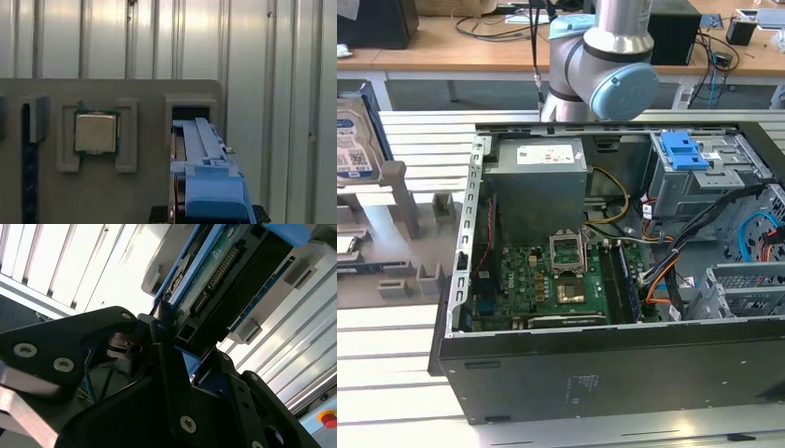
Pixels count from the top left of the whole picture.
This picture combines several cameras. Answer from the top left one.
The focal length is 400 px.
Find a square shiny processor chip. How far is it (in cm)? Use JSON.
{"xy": [97, 131], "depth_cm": 32.1}
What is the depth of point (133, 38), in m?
0.344
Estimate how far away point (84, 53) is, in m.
0.345
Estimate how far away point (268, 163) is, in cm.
34.6
